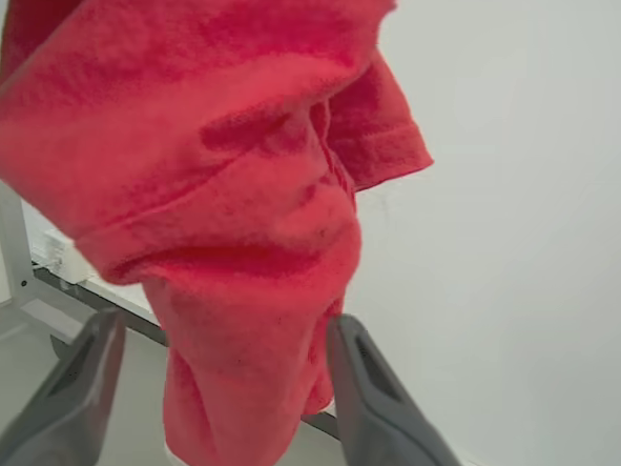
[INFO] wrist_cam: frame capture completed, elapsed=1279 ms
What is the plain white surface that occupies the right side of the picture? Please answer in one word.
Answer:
Wall
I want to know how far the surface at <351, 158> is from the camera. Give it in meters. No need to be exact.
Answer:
0.14
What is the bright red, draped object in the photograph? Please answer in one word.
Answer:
Cloth
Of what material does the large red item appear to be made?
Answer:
It appears to be made of a soft, plush fabric.
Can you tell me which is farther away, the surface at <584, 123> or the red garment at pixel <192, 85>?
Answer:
surface at <584, 123>
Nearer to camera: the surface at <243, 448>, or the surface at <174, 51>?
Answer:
surface at <174, 51>
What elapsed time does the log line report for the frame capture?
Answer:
The log line reports an elapsed time of 1279 ms.
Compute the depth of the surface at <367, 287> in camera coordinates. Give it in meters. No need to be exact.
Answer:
0.66
